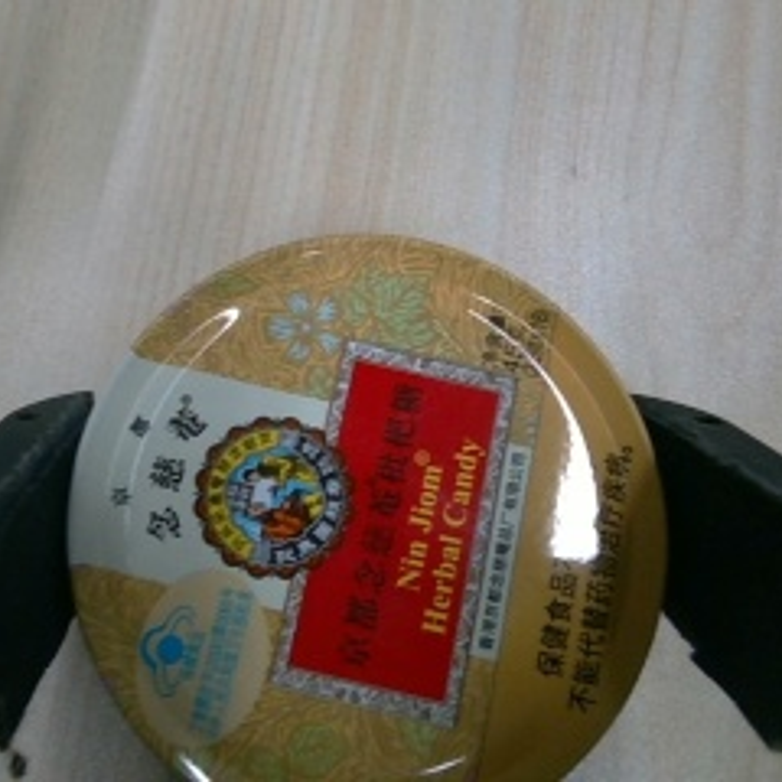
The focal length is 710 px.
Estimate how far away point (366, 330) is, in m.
0.087
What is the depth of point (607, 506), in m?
0.080
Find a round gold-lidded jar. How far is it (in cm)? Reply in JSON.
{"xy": [366, 545], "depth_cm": 8.2}
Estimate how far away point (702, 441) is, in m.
0.078
